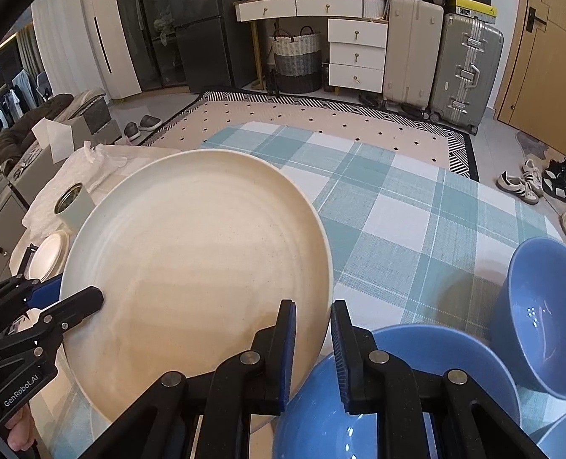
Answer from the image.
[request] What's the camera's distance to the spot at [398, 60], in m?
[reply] It's 1.311 m away.
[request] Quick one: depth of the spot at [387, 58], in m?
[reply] I'd estimate 1.334 m.
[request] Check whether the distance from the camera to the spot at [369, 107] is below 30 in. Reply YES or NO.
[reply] NO
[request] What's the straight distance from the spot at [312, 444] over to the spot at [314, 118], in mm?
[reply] Approximately 1663 mm.
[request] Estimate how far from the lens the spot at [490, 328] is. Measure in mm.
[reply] The depth is 208 mm.
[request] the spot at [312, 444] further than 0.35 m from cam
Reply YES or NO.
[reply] NO
